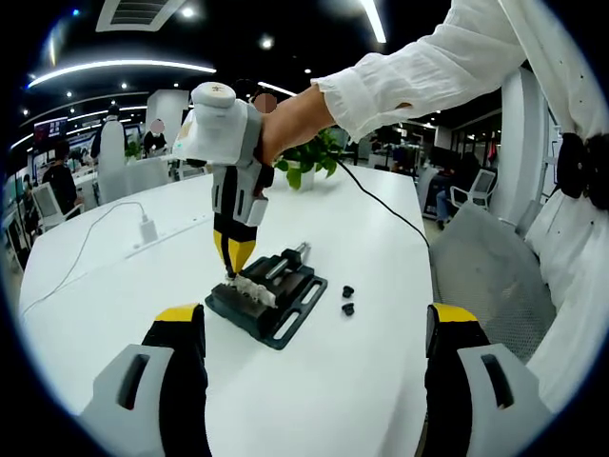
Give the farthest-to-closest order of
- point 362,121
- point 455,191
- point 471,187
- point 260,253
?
point 455,191 → point 471,187 → point 260,253 → point 362,121

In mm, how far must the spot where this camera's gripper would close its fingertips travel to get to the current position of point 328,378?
125

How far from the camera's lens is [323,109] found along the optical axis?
0.598ft

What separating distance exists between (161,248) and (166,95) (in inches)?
257.60

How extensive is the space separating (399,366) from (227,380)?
197 mm

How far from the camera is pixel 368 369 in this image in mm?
179

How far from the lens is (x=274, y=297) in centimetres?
22.9

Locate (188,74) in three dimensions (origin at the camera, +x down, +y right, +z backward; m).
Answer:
(-4.007, -3.363, -3.584)

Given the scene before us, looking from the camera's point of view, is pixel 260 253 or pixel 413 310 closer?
pixel 413 310

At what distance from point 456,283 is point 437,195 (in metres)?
2.738

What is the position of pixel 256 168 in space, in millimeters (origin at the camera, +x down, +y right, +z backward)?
(-51, -53, -183)

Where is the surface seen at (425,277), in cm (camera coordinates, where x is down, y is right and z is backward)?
(11.3, 22.9, -34.8)

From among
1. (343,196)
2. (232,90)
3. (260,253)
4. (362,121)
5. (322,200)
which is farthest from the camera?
(343,196)

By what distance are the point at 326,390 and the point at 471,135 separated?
5.887 meters

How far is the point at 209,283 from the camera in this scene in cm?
29.2

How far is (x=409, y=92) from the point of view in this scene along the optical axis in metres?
0.149

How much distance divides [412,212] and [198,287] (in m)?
0.743

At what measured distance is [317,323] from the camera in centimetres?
24.6

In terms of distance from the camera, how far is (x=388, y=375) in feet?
0.552

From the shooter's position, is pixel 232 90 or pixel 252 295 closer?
pixel 232 90

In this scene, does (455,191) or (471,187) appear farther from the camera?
(455,191)

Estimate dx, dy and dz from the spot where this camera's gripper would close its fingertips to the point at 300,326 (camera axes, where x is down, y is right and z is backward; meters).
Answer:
(0.079, -0.019, -0.123)

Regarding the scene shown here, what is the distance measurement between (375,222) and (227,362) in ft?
1.773

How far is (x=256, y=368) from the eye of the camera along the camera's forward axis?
0.172 m

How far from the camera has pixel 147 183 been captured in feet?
2.780

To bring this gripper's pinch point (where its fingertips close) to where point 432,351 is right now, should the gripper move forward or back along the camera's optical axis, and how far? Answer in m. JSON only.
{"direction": "back", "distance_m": 0.047}

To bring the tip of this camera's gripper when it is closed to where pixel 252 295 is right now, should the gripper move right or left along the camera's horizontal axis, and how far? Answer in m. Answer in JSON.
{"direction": "left", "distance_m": 0.075}
